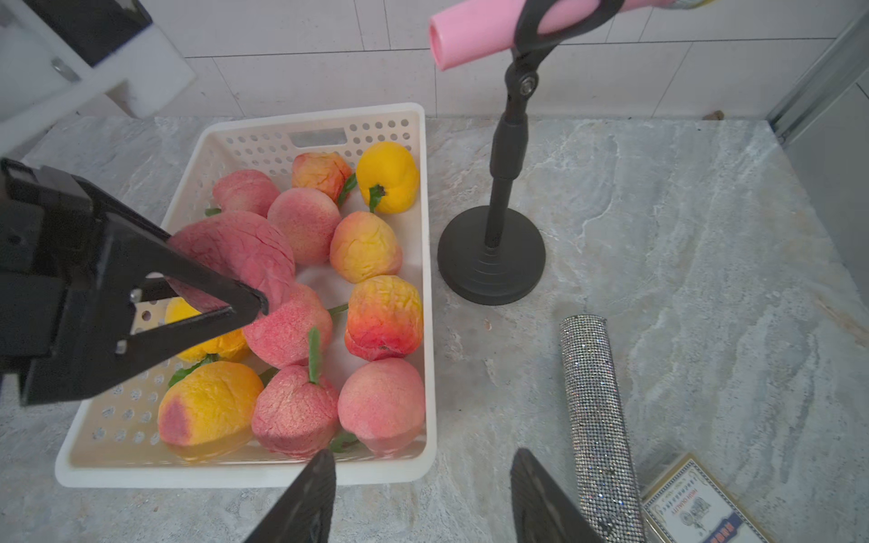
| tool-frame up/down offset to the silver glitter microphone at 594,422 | 9.8 centimeters down. |
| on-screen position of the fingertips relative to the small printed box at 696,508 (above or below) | Above. |
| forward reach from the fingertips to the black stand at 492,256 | 23.5 centimeters. |
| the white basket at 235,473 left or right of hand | Left. |
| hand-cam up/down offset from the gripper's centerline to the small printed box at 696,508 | 13.6 centimeters down. |
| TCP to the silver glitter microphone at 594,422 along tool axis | 9.9 centimeters. |
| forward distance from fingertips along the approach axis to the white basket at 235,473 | 5.8 centimeters. |
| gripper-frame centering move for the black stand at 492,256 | 7.1 centimeters right and 2.8 centimeters down. |
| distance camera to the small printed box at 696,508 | 21.2 centimeters. |
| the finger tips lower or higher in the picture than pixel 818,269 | Lower. |
